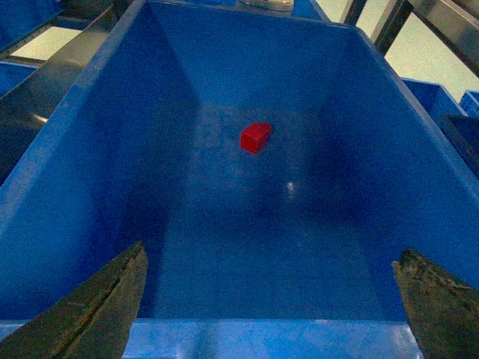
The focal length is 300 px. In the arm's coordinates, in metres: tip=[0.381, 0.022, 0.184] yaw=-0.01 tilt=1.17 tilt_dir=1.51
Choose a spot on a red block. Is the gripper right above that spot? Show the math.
Red block: at (257, 138)
Spot straight below the gripper: (222, 352)
Offset right in the image: about 0.036 m
Offset up in the image: about 0.303 m
Image right, in the arm's axes = (cos(yaw), sin(yaw)) = (cos(-0.01), sin(-0.01)) = (1.000, -0.010)
Image up, in the arm's axes = (-sin(yaw), cos(yaw)) = (0.010, 1.000)
Move = offset right * image right + offset up * image up = 0.036 * (1.000, -0.010) + 0.303 * (0.010, 1.000) = (0.039, 0.303) m
Goal = tip + move = (0.381, 0.022) + (0.039, 0.303) = (0.420, 0.325) m
Distance to move = sqrt(0.039^2 + 0.303^2) = 0.305 m
Lined up (within 0.02 m)? 0.305 >= 0.02, so no
